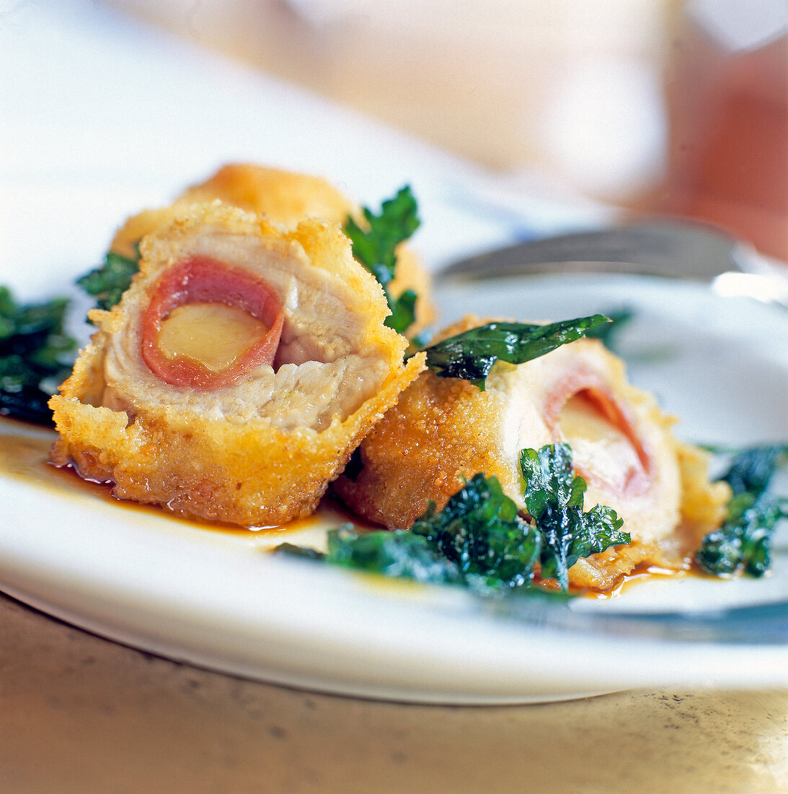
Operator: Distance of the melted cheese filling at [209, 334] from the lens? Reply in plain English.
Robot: 17 centimetres.
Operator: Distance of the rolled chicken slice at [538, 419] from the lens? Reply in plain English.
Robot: 18 centimetres.
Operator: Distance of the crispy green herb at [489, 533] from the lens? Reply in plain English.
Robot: 15 centimetres.
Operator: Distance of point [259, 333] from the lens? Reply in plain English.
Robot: 17 centimetres.
